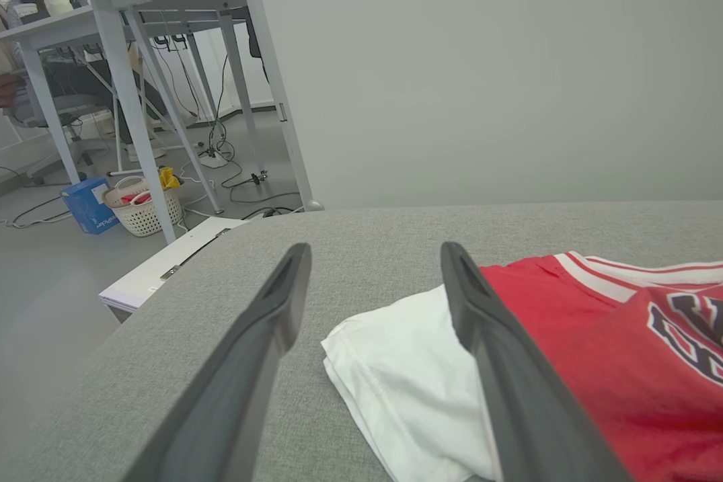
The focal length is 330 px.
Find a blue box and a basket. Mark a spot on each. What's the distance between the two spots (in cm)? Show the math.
Blue box: pixel (95, 217), depth ~ 130.3 cm
Basket: pixel (136, 216), depth ~ 120.9 cm
Difference across the image ~ 24.4 cm
Depth difference = 130.3 - 120.9 = 9.4 cm
Straight-line distance = sqrt(difference across the image**2 + depth difference**2) = sqrt(24.4**2 + 9.4**2) = 26.1 cm
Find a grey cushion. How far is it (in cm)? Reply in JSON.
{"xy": [376, 246], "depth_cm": 33.3}
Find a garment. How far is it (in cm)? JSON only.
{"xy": [662, 340], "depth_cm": 14.7}
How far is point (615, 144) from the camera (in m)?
0.500
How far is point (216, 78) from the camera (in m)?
2.540
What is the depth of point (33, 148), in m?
2.187
